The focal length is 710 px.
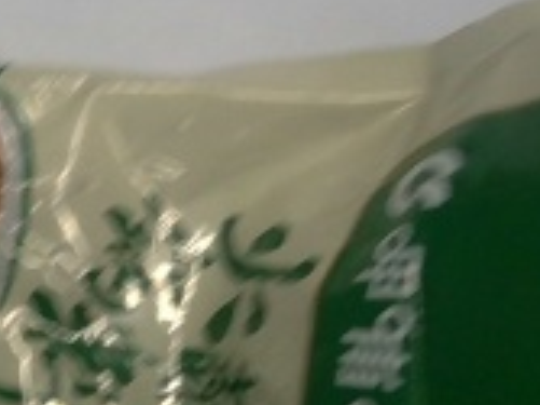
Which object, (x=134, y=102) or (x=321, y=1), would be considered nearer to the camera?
(x=134, y=102)

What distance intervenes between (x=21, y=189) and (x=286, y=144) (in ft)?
0.165

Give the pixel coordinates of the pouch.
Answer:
[118,299]

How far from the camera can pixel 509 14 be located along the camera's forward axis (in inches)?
6.12

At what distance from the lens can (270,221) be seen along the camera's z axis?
12.5 cm

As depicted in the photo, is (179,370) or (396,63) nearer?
(179,370)

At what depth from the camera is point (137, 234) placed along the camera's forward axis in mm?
125

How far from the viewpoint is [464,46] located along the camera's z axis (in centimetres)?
15.1

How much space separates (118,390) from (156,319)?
0.014 meters

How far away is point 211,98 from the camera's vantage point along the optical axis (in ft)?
0.443

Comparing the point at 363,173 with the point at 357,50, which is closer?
the point at 363,173

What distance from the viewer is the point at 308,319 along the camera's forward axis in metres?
0.116

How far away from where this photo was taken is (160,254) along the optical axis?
4.89 inches

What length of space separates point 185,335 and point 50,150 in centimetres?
4.4

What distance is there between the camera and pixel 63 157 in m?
0.130

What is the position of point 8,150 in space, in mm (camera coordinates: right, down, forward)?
(-51, -10, 130)

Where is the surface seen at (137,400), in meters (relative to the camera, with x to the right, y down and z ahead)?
(-0.022, 0.033, 0.116)

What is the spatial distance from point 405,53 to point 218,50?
0.042 meters
